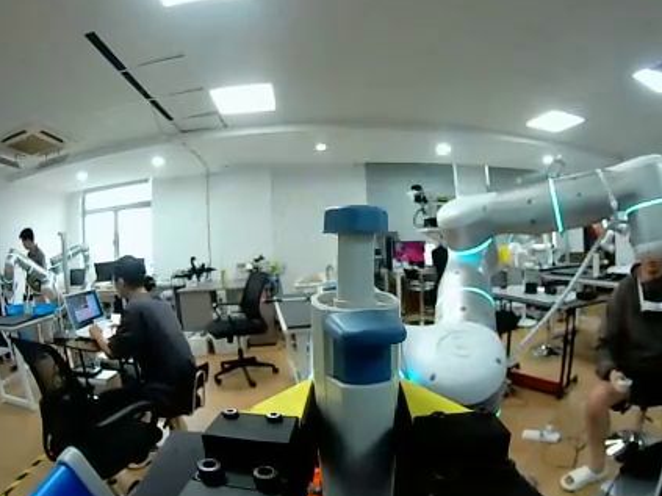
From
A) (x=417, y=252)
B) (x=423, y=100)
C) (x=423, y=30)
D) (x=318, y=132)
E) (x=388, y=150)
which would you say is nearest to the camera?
(x=423, y=30)

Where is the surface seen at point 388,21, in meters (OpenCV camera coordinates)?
(0.362, -1.540, 1.841)

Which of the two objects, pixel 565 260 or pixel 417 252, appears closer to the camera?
pixel 565 260

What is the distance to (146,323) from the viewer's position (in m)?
1.450

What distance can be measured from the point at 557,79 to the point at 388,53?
1.668 m

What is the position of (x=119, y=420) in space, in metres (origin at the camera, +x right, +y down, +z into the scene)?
(-0.739, 0.578, 0.859)

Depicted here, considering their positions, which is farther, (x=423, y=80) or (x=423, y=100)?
(x=423, y=100)

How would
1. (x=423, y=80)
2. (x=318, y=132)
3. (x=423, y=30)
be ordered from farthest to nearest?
1. (x=318, y=132)
2. (x=423, y=80)
3. (x=423, y=30)

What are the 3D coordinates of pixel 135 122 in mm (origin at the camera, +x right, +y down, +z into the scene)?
(-2145, -1367, 2982)

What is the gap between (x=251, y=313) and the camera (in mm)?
3022

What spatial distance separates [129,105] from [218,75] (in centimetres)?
100.4

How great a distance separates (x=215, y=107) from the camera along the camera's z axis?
3.034 metres

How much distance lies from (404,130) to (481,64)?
164.3 centimetres

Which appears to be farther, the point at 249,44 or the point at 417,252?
the point at 417,252

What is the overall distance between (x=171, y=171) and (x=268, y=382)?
373.1cm

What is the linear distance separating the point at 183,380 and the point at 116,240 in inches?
183.76

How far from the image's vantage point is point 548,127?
3.584 metres

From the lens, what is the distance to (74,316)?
1.542 metres

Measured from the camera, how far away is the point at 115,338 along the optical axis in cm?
134.6

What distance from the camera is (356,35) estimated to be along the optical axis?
2.020 meters

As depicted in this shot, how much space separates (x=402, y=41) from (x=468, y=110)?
5.490 feet

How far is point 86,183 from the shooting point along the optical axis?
4459 mm

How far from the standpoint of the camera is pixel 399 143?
14.563 feet
